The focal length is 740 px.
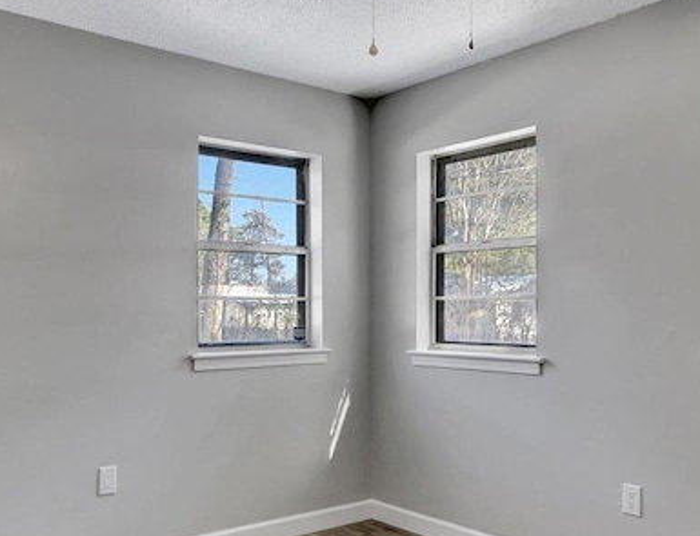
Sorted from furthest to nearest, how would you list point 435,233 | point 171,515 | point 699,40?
1. point 435,233
2. point 171,515
3. point 699,40

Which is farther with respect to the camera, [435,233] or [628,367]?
[435,233]

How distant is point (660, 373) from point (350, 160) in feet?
6.72

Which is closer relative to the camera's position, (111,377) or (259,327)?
(111,377)

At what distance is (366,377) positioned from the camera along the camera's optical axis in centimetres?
418

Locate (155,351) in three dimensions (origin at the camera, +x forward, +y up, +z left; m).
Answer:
(3.33, -0.38, 0.89)

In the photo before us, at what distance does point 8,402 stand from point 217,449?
1001 millimetres

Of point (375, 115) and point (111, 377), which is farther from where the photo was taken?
point (375, 115)

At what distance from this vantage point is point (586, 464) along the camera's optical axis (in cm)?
309

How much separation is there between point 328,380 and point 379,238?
0.85 meters

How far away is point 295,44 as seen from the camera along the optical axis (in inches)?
133

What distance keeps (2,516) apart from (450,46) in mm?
2764

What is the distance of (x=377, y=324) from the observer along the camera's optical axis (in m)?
4.17

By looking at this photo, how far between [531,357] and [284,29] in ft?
5.88

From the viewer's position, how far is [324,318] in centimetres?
399

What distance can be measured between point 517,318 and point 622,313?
2.05 ft

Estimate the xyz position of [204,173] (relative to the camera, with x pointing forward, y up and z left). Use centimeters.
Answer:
(370, 47, 72)

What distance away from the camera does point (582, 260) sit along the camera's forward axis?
10.4 feet

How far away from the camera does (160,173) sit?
3.40 meters

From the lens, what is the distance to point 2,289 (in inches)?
115

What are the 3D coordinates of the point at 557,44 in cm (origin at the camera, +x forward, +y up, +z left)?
(332, 98, -91)

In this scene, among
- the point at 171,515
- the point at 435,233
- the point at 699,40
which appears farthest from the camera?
the point at 435,233

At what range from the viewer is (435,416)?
3784mm
